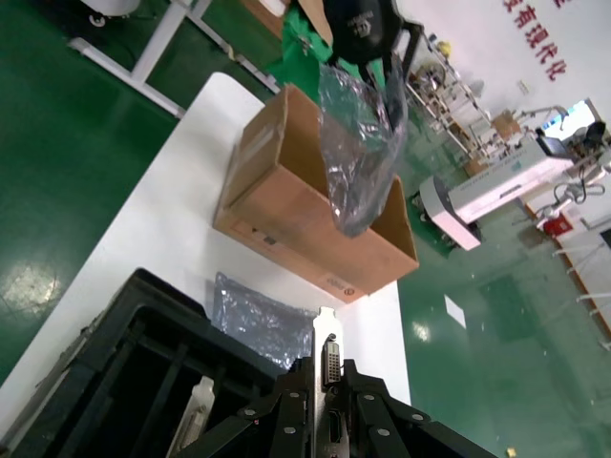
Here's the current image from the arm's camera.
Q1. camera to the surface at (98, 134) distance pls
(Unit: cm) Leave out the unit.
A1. 140.3

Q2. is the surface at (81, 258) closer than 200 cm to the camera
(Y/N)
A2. Y

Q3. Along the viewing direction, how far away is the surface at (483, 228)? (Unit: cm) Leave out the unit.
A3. 491.4

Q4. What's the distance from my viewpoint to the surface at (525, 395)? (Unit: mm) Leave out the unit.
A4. 3091

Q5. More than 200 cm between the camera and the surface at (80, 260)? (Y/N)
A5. N

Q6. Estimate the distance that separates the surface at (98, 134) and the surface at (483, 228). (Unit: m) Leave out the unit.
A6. 4.703

